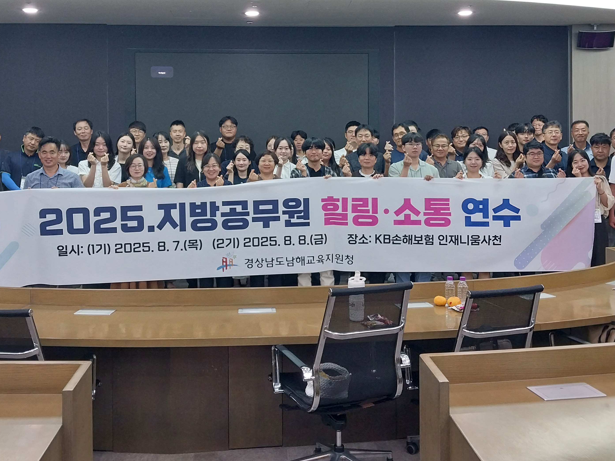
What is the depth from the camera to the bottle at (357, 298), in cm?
347.9
